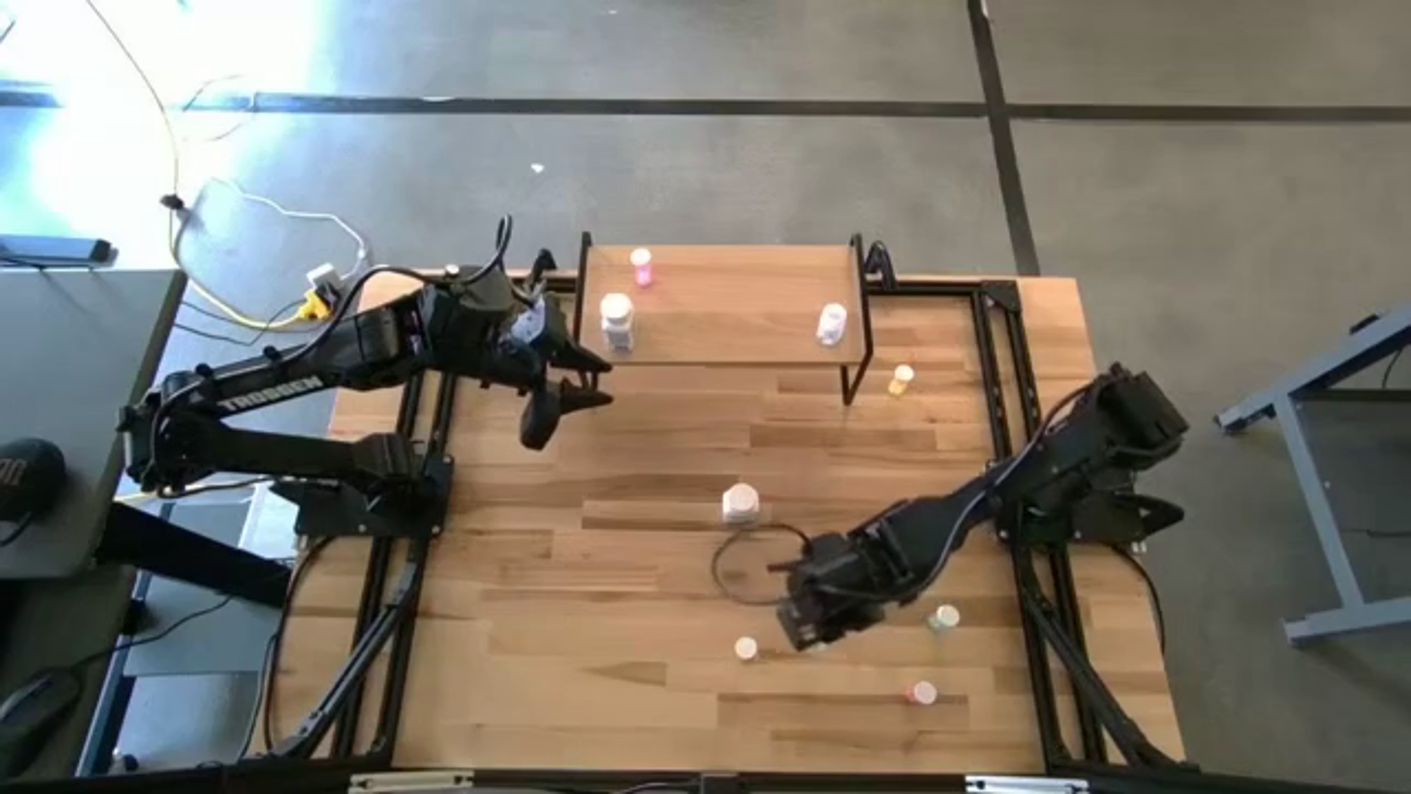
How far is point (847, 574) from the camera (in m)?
0.713
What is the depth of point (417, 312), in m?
0.706
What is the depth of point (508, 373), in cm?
76.3
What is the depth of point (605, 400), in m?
0.821
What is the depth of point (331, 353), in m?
0.686
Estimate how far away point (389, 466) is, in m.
0.897
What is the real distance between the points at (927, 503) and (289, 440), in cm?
71.9
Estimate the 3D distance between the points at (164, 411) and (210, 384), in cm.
9.2
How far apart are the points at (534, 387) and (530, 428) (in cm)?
5.9
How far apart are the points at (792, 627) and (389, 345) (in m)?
0.526
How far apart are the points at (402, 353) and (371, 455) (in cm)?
26.9
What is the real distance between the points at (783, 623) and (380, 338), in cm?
53.3
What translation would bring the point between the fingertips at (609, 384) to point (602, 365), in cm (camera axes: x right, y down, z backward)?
-0.8, -2.4, -0.2
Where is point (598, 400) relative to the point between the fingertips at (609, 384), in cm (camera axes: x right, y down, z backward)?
-0.9, 1.8, 2.8
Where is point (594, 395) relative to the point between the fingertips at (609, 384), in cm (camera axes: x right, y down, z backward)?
-1.3, 1.3, 3.7
